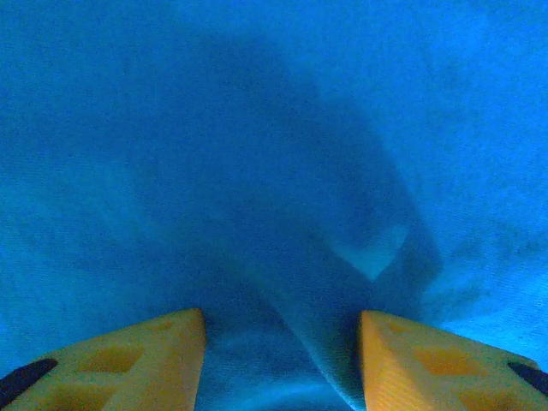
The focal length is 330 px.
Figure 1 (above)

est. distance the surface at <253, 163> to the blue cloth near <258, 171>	2 millimetres
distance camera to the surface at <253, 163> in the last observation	83 millimetres
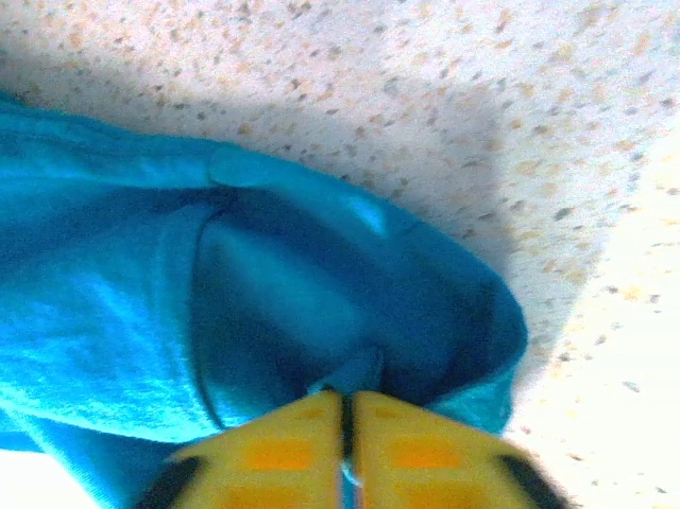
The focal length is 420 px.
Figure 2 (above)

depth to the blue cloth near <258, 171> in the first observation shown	83 millimetres
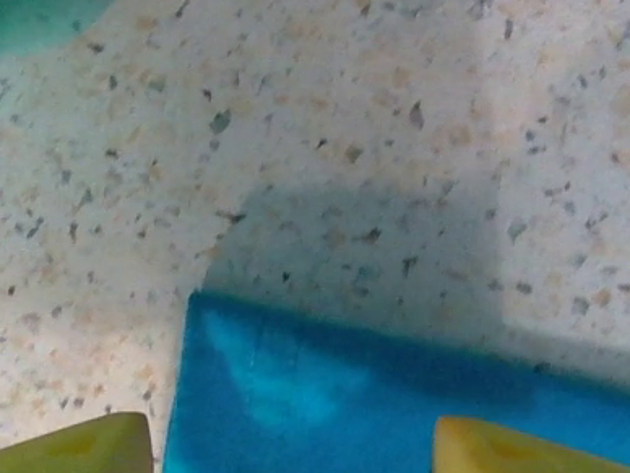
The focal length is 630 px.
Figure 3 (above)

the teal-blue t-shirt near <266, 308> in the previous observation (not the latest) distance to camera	102 millimetres
